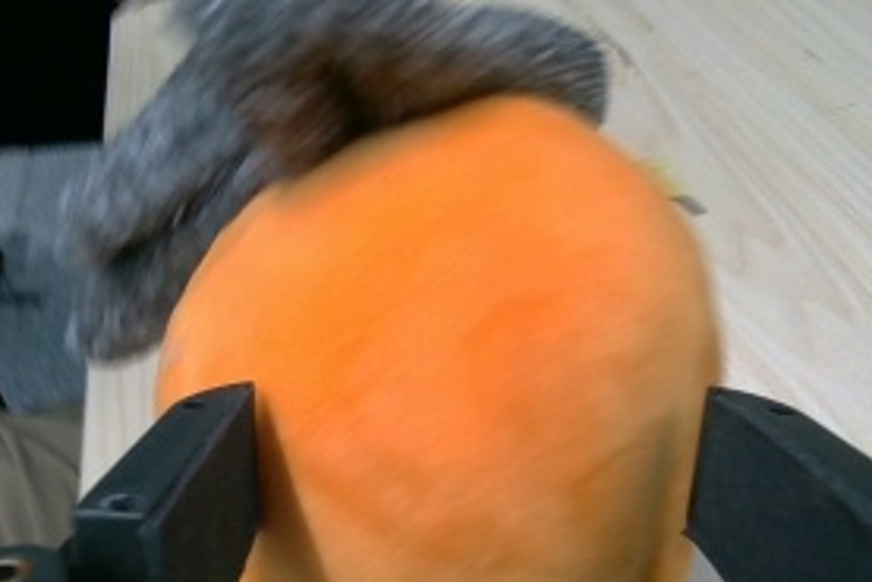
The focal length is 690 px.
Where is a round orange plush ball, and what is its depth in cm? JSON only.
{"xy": [448, 294], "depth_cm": 11.6}
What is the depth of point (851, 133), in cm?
28.7
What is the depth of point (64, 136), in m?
1.237
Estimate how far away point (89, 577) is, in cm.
6.5
